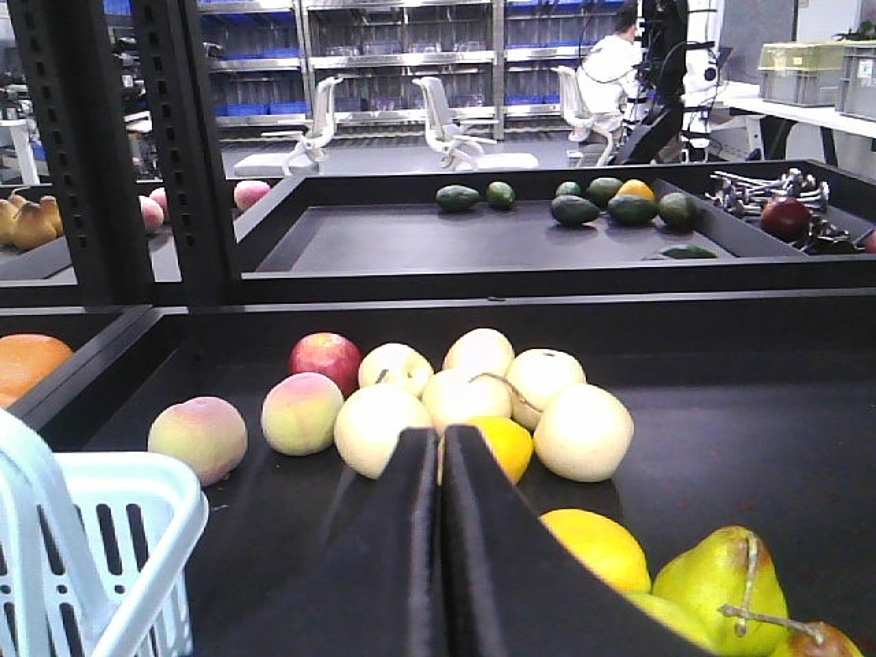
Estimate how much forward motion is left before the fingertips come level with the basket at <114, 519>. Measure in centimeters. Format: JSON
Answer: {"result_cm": 20.2}
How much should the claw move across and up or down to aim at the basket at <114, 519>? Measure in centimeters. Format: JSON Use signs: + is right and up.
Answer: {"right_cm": -17.0, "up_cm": -16.7}
